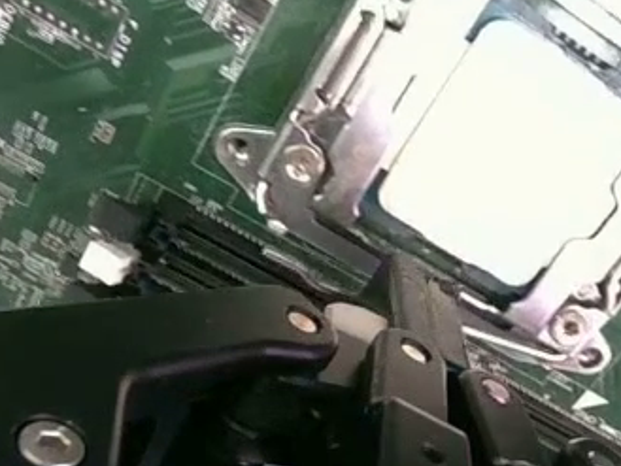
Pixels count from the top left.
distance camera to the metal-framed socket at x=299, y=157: 15 cm
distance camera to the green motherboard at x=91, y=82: 15 cm
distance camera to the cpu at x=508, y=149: 15 cm
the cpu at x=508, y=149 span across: 4 cm
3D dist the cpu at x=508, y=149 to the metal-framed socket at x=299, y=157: 4 cm
